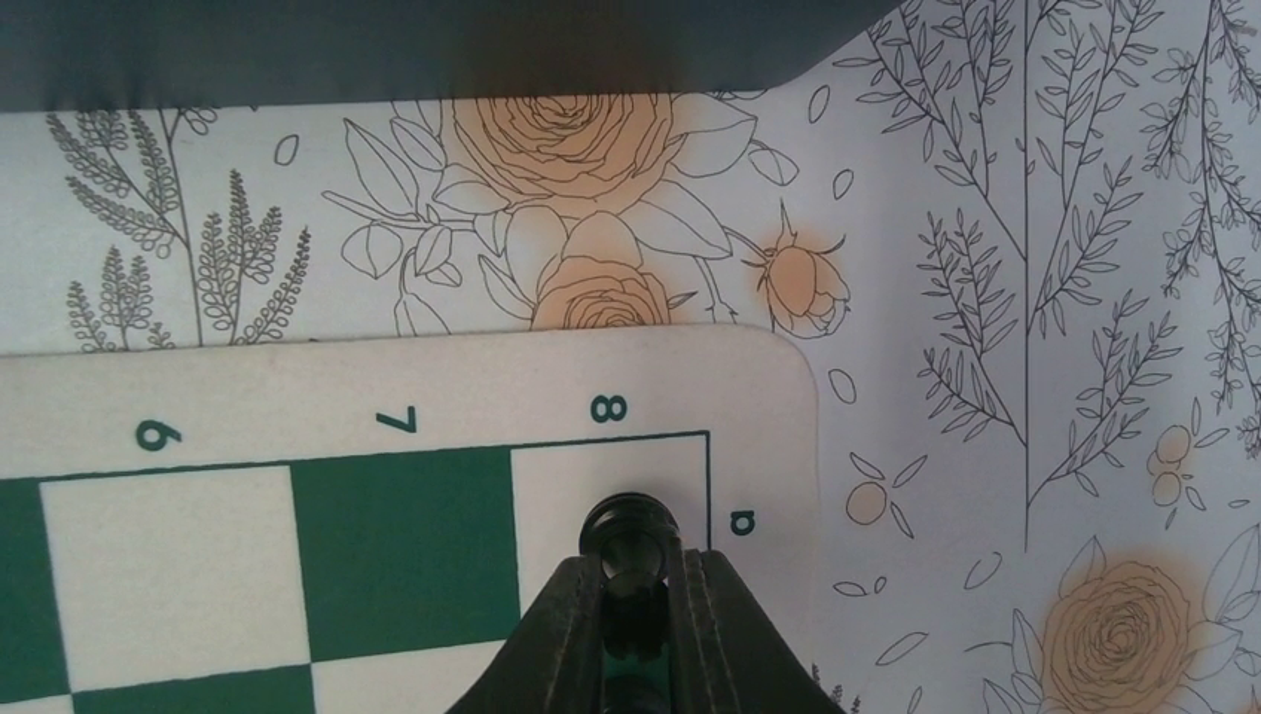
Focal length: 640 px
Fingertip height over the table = 3 cm
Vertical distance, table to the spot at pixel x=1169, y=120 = 0 cm
